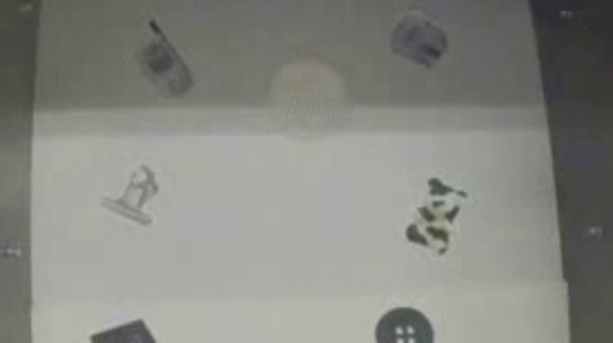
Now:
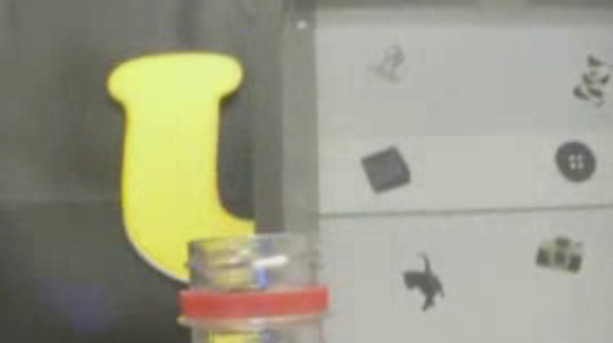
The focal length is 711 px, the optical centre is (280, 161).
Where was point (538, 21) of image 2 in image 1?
[360, 127]
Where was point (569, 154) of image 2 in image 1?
[396, 325]
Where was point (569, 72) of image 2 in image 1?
[402, 203]
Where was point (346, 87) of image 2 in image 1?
[73, 230]
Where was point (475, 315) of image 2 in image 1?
out of view
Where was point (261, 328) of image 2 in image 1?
moved
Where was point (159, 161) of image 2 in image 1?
out of view
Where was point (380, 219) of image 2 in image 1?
out of view
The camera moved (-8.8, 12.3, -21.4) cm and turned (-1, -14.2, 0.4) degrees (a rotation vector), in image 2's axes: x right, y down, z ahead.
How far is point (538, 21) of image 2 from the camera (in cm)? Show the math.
Match in image 1: (360, 127)
Lens distortion: too large to triangulate
Depth: about 67.6 cm
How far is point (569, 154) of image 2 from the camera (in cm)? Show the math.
Match in image 1: (396, 325)
Lens distortion: too large to triangulate
Depth: about 64.1 cm
